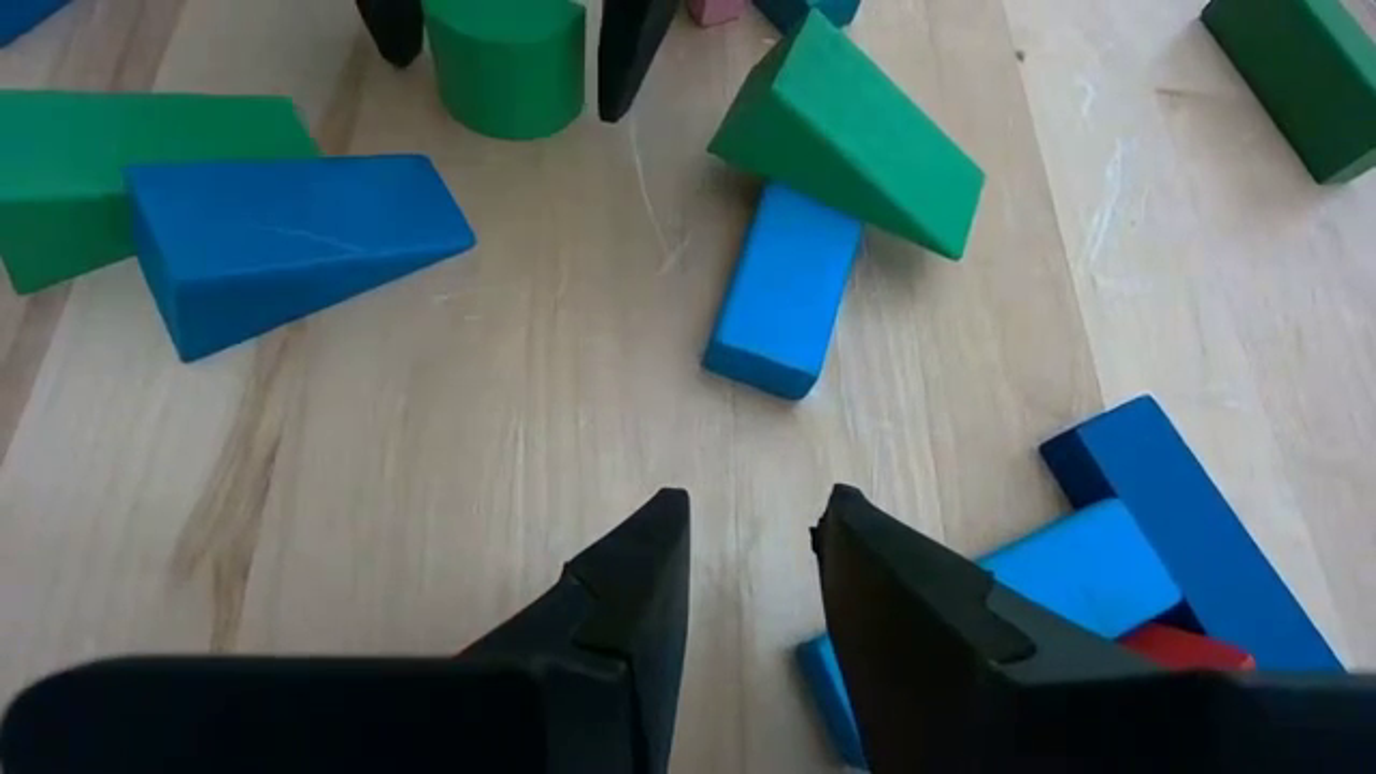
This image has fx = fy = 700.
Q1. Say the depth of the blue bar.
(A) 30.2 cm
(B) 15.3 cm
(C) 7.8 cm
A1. B

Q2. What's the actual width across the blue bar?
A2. 2.4 cm

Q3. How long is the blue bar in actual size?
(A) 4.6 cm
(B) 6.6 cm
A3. A

